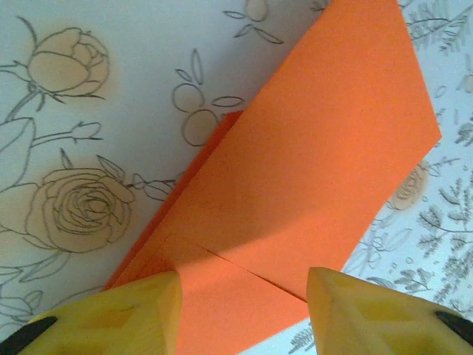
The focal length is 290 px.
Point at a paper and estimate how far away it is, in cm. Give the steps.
Position in the image: (329, 136)
Edge pixels: (185, 322), (410, 43)
Size in the image = √((410 - 185)² + (322 - 43)²) = 358 px
Physical size ≈ 14.2 cm
Distance from the camera = focal length × physical size / size in the image = 290 × 14.2 / 358 = 11.5 cm
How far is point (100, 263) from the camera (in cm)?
8.9
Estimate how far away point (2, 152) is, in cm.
7.2
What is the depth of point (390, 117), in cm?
12.5
